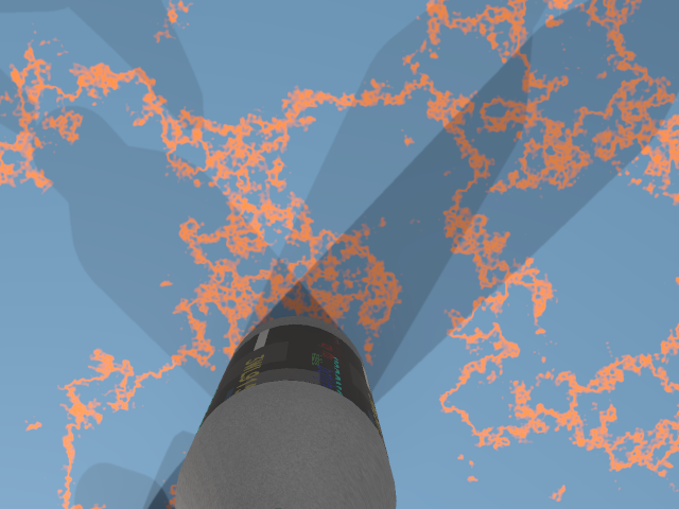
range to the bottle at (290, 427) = 15 centimeters
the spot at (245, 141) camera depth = 24 centimeters
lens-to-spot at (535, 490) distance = 27 centimeters
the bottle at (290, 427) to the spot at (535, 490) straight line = 16 centimeters
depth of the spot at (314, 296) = 25 centimeters
